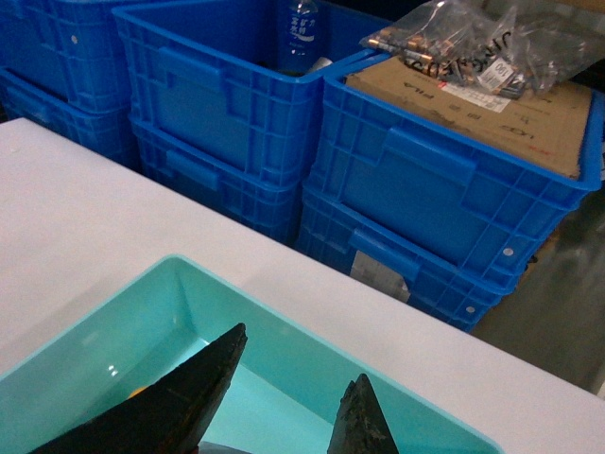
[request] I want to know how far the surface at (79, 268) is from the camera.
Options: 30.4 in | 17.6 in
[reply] 17.6 in
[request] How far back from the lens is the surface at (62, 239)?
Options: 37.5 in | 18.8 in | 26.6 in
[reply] 18.8 in
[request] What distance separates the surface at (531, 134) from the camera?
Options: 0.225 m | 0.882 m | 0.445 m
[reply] 0.445 m
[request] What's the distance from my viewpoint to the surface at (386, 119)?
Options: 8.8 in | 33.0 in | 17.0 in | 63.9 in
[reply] 17.0 in
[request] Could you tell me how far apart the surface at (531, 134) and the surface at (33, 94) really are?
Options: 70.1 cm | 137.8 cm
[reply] 70.1 cm
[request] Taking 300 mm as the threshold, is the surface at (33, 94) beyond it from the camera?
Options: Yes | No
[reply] Yes
